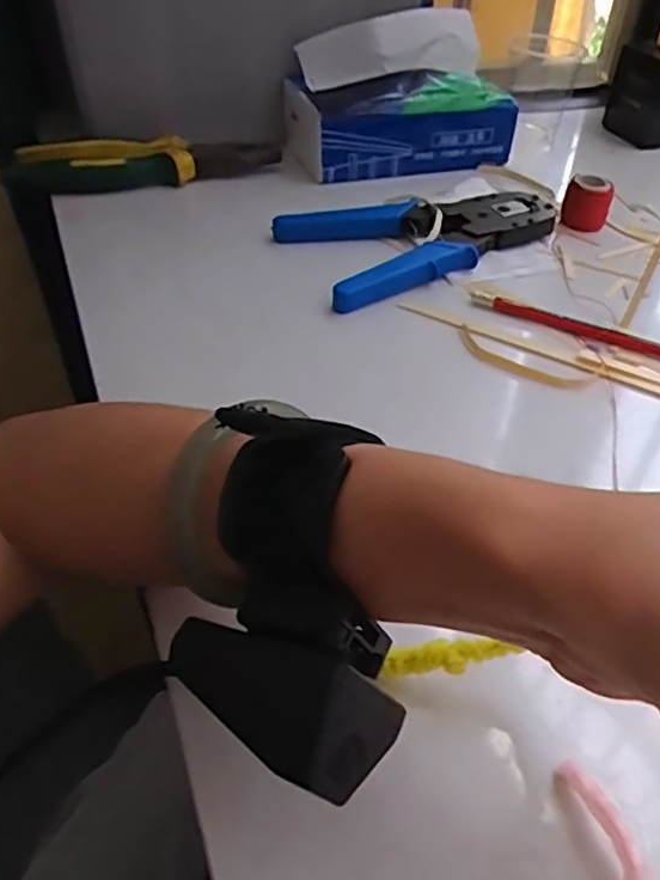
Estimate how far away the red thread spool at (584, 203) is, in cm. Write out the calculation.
Opposite edges: (595, 175), (577, 231)
Physical size parallel to the image plane ≈ 4.5 cm
Size in pixels = √((595 - 577)² + (231 - 175)²) = 59 px
Focal length ≈ 690 px
Distance from the camera = focal length · physical size / size in pixels = 690 · 4.5 / 59 = 52.6 cm
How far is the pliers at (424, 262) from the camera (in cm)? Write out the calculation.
Opposite edges: (274, 241), (556, 209)
Physical size parallel to the image plane ≈ 19.8 cm
Size in pixels = √((556 - 274)² + (241 - 209)²) = 284 px
Distance from the camera = focal length · physical size / size in pixels = 690 · 19.8 / 284 = 48.1 cm
